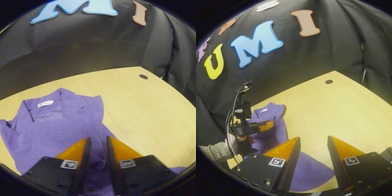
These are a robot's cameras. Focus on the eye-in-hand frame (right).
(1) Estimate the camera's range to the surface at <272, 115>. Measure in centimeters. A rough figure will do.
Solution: Looks like 49cm.
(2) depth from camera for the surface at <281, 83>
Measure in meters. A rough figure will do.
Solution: Somewhere near 0.69m.
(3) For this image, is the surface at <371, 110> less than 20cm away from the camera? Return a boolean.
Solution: false
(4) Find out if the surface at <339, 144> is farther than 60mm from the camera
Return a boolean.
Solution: true
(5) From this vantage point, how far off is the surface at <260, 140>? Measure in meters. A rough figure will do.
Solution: I'd say 0.39m.
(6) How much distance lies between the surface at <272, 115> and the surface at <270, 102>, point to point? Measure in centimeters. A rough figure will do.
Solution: 14cm or so.
